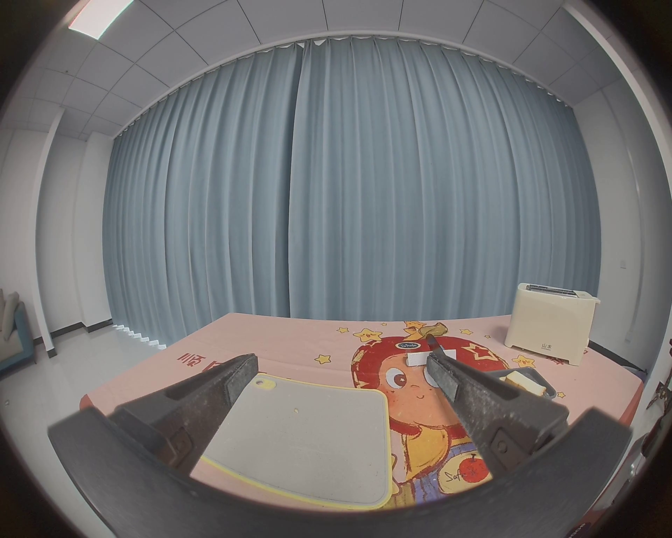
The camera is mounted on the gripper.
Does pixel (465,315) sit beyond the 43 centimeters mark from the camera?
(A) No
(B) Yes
B
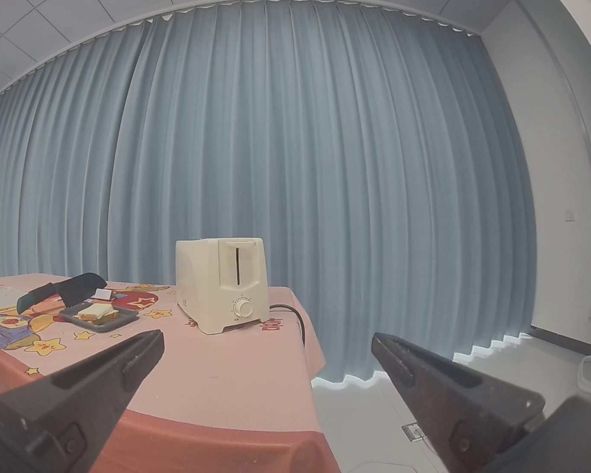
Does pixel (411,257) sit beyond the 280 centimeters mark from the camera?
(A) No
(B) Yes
A
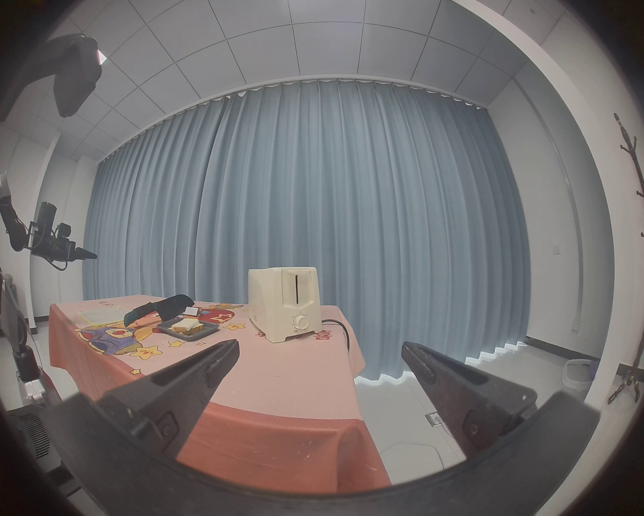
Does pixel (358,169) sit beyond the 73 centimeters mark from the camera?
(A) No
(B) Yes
B
